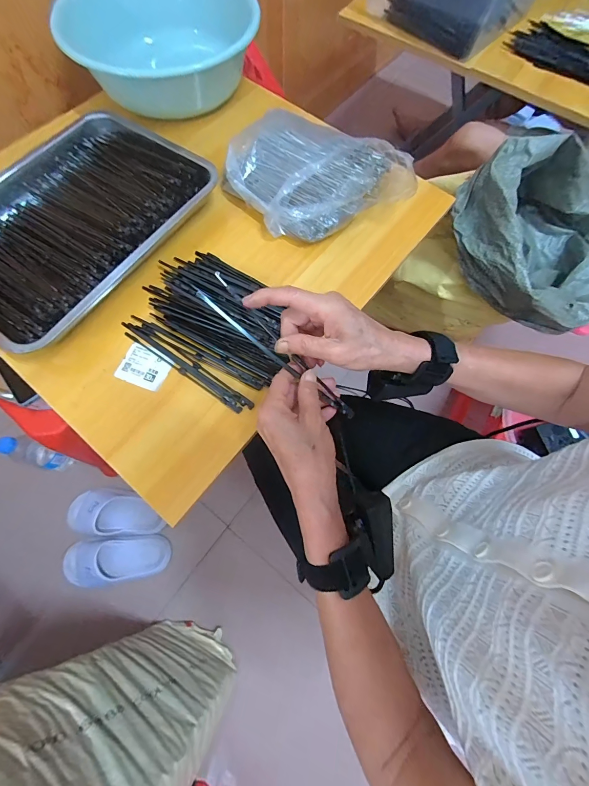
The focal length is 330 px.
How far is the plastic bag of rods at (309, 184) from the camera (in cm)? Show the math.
Opposite edges: (233, 138), (412, 194)
Actual span ≈ 27.3 cm
Span in the image = √((412 − 233)² + (194 − 138)²) = 188 px
Depth = focal length × actual span / span in the image = 330 × 27.3 / 188 = 47.9 cm
